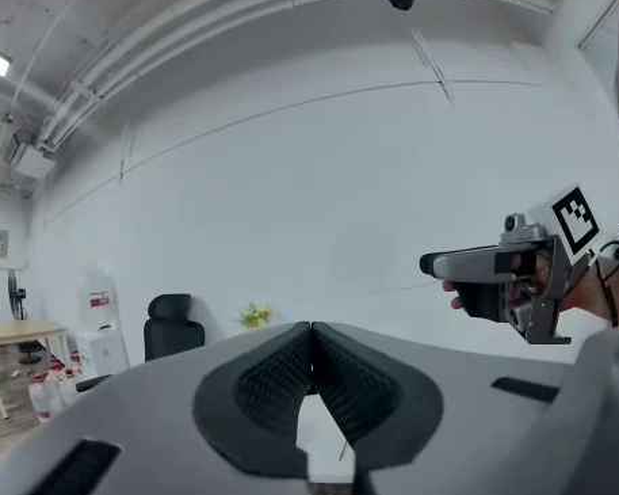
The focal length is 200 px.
### In this picture, how far from the camera is the spot at (x=286, y=80) (millimeters)?
about 1028 millimeters

### How distant is the spot at (x=174, y=52) from the spot at (x=304, y=115) (millimeters)?
about 1073 millimeters

### 2200 millimeters: is the spot at (x=328, y=229) farther than that from the camera?
no

### Estimate, in the real 3D scene, the distance from the spot at (x=286, y=80) to the spot at (x=453, y=343). I need it in millimeters.
about 1730 millimeters

